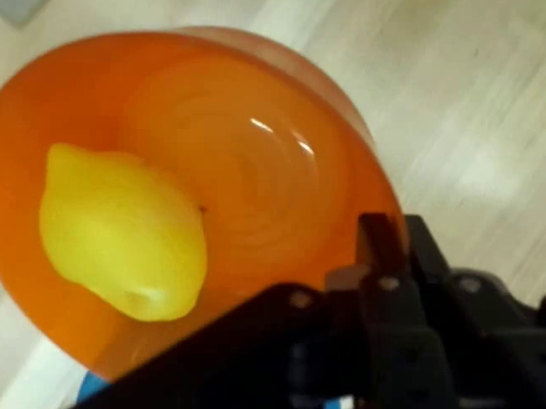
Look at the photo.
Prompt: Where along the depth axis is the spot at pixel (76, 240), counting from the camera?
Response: The depth is 19.0 centimetres.

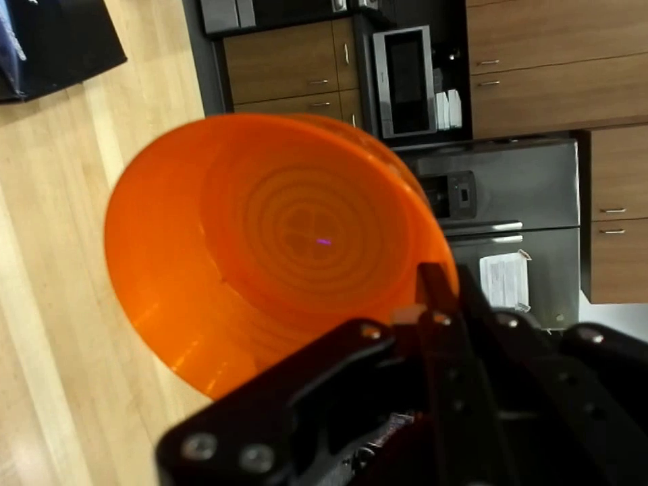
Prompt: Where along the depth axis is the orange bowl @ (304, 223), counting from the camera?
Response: The depth is 19.0 centimetres.

